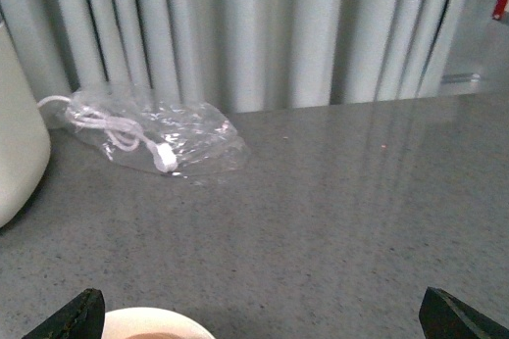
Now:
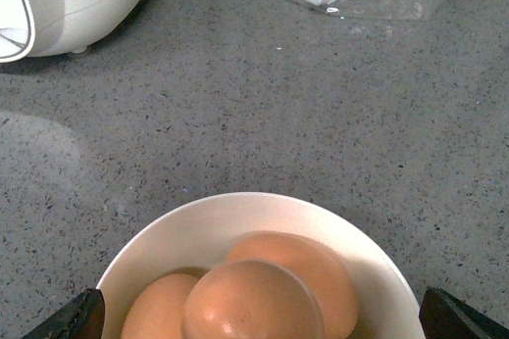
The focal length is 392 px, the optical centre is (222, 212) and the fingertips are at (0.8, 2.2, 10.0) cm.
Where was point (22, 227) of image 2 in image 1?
out of view
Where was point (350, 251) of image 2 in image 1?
[190, 336]
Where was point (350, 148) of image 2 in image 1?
[198, 266]
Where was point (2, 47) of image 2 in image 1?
out of view
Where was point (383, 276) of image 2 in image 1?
out of view
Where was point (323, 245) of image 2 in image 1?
[172, 335]
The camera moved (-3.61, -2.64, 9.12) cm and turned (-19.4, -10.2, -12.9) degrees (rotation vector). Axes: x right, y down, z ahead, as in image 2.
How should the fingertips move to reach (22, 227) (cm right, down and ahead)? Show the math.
Match in image 1: out of view, so can't triangulate
Depth by eye ≈ 21.3 cm
Right of the camera = (x - centre x) · depth / focal length = (22 - 222) · 21.3 / 392 = -10.9 cm
Down from the camera = (y - centre y) · depth / focal length = (227 - 212) · 21.3 / 392 = 0.8 cm
Offset = (right, down, depth) - fingertips = (-10.9, 0.8, 21.3) - (0.8, 2.2, 10.0) = (-11.7, -1.4, 11.3) cm
Between the fingers? no
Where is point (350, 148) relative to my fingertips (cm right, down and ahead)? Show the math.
Match in image 1: (198, 266)
Lens distortion: small
Corrected for the turn = (198, 266) rotated by (19.4, 10.2, 12.9) degrees = (272, 134)
Parallax in x = 272 - 350 = -78 px
Pixels from centre = 272 - 222 = 50 px
Depth = (focal length · move right - pixels from centre · move ahead) / parallax = (392 · (-3.61) - 50 · 9.12) / (-78) = (-1415.12 - 456) / (-78) = -1871.12 / (-78) = 24.0 cm
Right of the camera = (x - centre x) · depth / focal length = (350 - 222) · 24.0 / 392 = 7.8 cm
Down from the camera = (y - centre y) · depth / focal length = (148 - 212) · 24.0 / 392 = -3.9 cm
Offset = (right, down, depth) - fingertips = (7.8, -3.9, 24.0) - (0.8, 2.2, 10.0) = (7.0, -6.1, 14.0) cm
Between the fingers? no
